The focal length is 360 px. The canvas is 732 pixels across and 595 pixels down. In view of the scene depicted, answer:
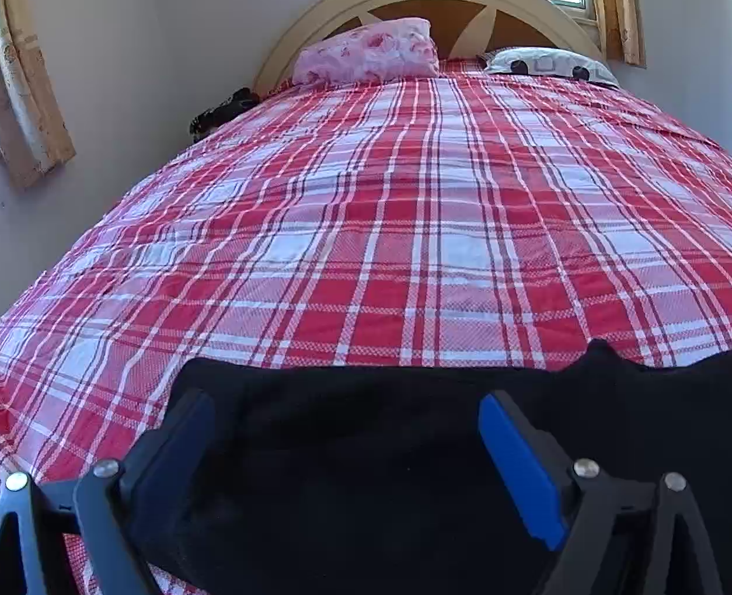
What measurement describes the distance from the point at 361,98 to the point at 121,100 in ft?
4.098

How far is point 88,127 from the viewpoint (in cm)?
106.6

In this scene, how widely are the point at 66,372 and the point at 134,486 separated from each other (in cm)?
29.4

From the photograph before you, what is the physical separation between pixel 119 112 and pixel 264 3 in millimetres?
912

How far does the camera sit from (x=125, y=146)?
1.295 m

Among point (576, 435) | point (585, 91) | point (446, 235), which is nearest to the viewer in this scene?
point (576, 435)

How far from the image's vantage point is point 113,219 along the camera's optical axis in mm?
521

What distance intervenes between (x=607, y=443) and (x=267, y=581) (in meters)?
0.171

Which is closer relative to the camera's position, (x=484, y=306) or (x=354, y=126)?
(x=484, y=306)

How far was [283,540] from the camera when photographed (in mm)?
129

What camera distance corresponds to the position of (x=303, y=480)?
15.0 cm

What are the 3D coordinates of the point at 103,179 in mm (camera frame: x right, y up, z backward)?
(-1142, 521, -1192)

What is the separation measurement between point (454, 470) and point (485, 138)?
0.519 m

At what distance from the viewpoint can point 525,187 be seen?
37.6 centimetres

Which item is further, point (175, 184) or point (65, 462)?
point (175, 184)

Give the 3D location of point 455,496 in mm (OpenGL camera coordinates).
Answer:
(41, -89, -141)

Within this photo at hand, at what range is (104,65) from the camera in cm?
106.4

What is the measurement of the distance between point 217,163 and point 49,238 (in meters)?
0.995

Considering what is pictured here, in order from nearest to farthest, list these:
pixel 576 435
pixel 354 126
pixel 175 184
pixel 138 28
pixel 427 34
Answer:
pixel 576 435 → pixel 175 184 → pixel 354 126 → pixel 427 34 → pixel 138 28

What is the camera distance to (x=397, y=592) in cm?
10.9

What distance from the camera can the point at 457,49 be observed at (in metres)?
1.377

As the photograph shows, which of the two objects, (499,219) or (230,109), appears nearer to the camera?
(499,219)

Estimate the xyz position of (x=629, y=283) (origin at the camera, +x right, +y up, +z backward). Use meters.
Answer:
(0.205, 0.010, -0.222)
